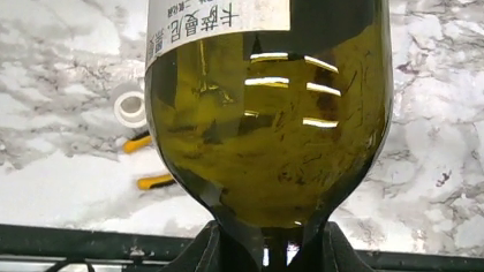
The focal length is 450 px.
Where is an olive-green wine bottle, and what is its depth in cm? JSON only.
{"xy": [271, 73], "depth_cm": 10.7}
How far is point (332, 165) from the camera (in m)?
0.115
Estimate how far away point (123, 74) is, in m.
0.440
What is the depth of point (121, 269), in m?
0.457
